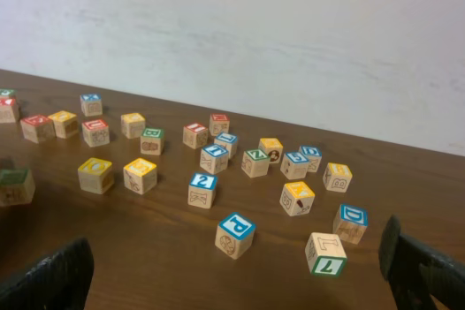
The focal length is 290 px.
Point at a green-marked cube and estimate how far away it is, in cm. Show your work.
Pixel: (325, 253)
Opposite edges: (324, 274), (327, 233)
Size in pixels = sqrt((327 - 324)**2 + (274 - 233)**2) = 41 px
True size ~ 4.2 cm
Distance = focal length * true size / size in pixels = 290 * 4.2 / 41 = 29.7 cm
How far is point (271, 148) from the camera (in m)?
0.454
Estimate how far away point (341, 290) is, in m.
0.286
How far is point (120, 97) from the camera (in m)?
0.610
